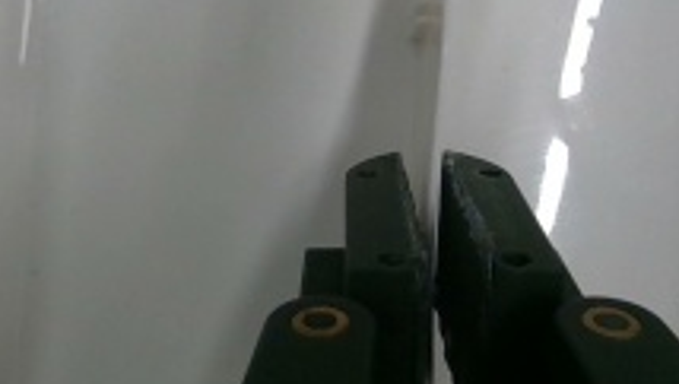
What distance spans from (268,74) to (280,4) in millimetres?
13

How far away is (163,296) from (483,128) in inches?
2.58

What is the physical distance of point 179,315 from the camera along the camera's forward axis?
12.6 cm

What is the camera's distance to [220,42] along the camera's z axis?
4.90 inches

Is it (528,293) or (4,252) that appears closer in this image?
(528,293)

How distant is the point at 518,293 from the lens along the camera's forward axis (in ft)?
0.244

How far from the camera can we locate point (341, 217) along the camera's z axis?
0.126m

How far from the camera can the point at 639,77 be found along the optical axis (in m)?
0.126

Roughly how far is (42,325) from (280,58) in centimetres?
6.4

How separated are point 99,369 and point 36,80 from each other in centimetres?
5.3

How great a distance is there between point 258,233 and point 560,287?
6.4 cm

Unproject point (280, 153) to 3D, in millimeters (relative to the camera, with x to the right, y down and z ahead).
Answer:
(-10, -7, 125)

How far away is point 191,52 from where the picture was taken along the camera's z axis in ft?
0.408

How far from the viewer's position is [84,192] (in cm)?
12.5

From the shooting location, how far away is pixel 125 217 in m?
0.125

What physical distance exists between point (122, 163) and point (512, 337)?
3.09 inches

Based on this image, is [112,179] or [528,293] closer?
[528,293]

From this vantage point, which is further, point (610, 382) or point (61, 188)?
point (61, 188)

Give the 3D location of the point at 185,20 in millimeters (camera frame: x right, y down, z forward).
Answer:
(-28, -31, 124)

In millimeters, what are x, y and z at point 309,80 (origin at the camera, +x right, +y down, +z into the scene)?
(-5, -20, 125)

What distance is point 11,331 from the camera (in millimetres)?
125
